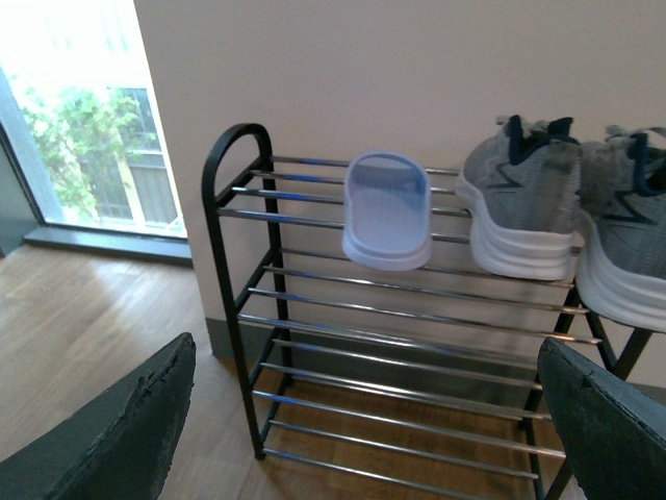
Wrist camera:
How far across, left or right, is the shoe @ 518,181 from the jaws? Answer: 13.9cm to the right
Robot, how far forward along the tool axis is the shoe @ 518,181 from your fingertips? Answer: 23.9cm
